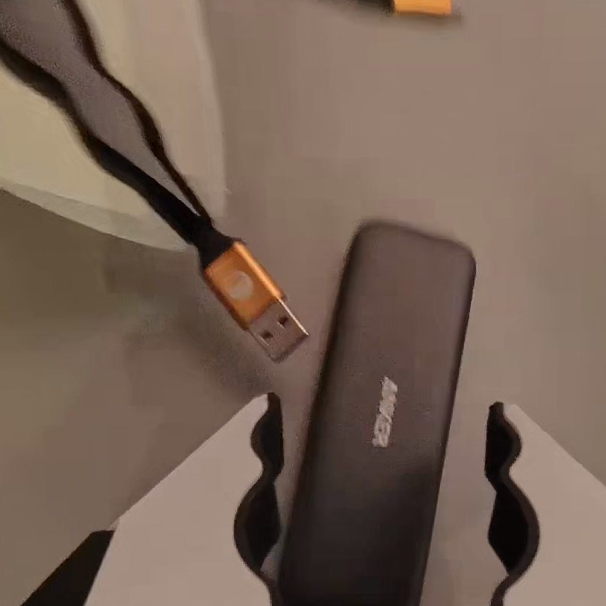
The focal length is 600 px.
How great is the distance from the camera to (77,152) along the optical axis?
0.489 ft

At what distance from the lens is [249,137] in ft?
0.72

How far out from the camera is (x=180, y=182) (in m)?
0.16

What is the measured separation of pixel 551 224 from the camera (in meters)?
0.21

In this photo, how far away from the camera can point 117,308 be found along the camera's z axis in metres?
0.19

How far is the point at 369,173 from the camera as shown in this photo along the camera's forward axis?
0.709 ft

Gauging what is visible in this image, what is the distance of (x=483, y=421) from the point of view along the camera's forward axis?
0.18 metres

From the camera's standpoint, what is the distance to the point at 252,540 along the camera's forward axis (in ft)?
0.31
